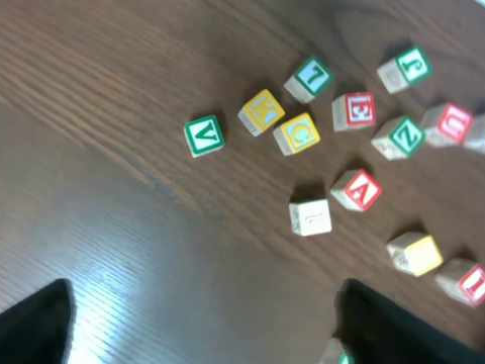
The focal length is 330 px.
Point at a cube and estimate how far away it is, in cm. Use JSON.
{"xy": [355, 189], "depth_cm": 31.2}
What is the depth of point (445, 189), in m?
0.350
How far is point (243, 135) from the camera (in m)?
0.336
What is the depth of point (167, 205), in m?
0.330
